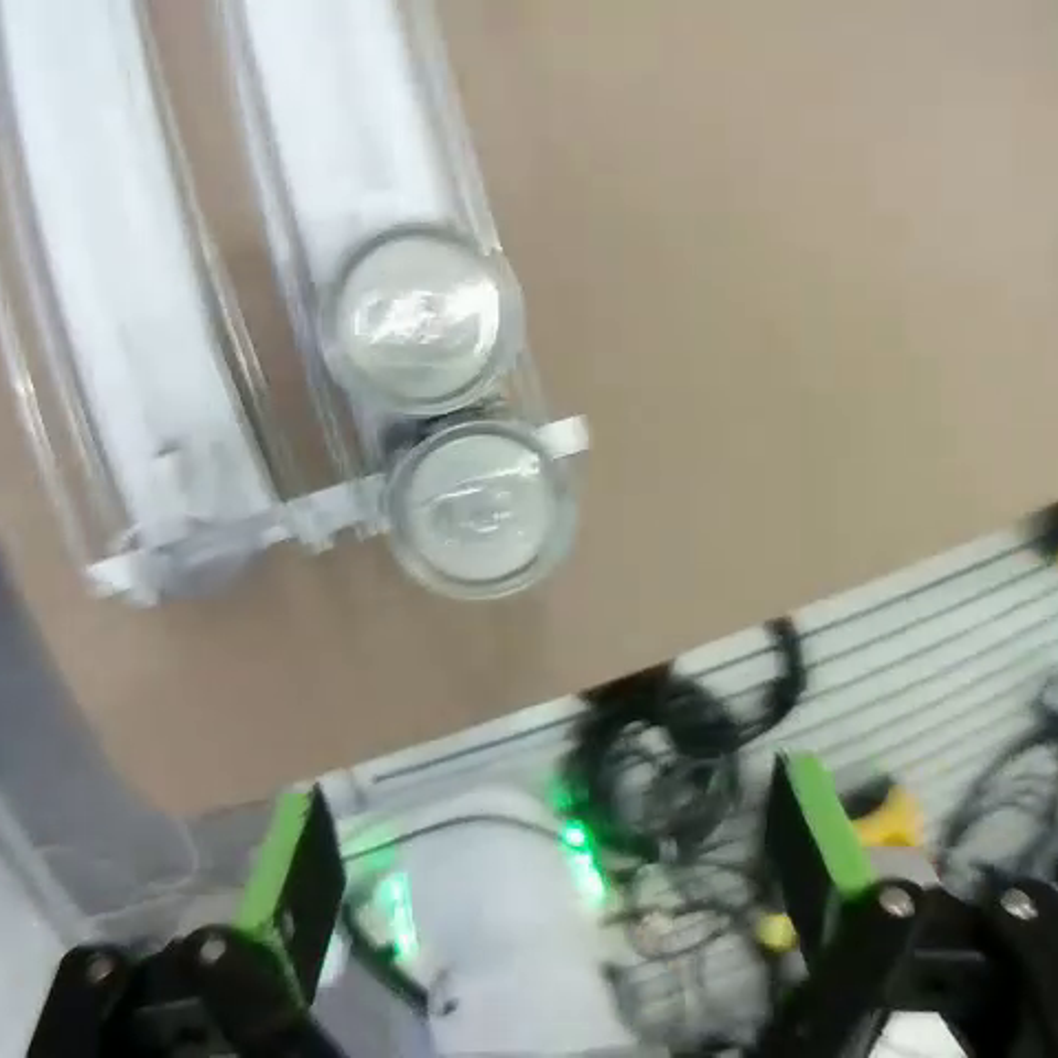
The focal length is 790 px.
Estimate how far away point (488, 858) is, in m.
0.533
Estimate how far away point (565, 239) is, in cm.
34.6
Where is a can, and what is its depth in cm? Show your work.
Position in the image: (422, 318)
Edges: (333, 285), (513, 359)
Size in pixels = sqrt((513 - 333)^2 + (359 - 285)^2) = 195 px
Real size: about 5.3 cm
Depth = focal length * real size / size in pixels = 790 * 5.3 / 195 = 21.5 cm
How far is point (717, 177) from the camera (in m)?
0.350
